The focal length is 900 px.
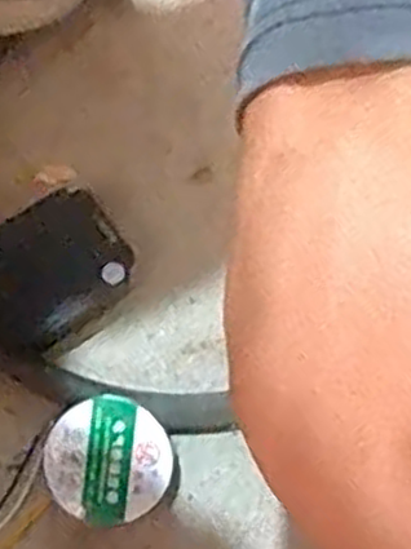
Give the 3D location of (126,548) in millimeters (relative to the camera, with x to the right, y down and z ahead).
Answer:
(-36, 122, 392)

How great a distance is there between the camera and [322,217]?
14.9 centimetres

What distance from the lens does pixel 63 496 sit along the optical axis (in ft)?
1.26

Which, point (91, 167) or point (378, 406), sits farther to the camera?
point (91, 167)

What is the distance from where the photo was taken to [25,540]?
1.278 ft

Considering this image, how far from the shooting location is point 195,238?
0.45 meters

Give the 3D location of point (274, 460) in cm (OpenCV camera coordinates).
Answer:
(1.2, 3.3, 15.8)

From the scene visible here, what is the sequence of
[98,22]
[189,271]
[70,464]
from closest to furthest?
[70,464], [189,271], [98,22]

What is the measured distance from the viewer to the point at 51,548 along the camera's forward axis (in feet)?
1.28

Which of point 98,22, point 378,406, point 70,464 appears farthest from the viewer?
point 98,22

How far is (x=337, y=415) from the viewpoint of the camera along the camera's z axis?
14.2 centimetres

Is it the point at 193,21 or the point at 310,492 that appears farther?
the point at 193,21

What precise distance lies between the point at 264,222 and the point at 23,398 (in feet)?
0.92

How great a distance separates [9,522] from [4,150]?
7.29 inches

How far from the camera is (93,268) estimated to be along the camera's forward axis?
422mm

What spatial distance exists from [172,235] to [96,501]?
0.454 feet

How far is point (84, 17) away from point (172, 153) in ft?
0.29

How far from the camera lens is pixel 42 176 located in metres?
0.46

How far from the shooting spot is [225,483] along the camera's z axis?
40.2 cm

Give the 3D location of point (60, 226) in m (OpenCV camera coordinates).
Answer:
(-0.068, -0.022, 0.426)

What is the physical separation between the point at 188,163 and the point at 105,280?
8.7 cm

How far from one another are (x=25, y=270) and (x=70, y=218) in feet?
0.10

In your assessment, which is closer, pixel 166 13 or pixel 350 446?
pixel 350 446
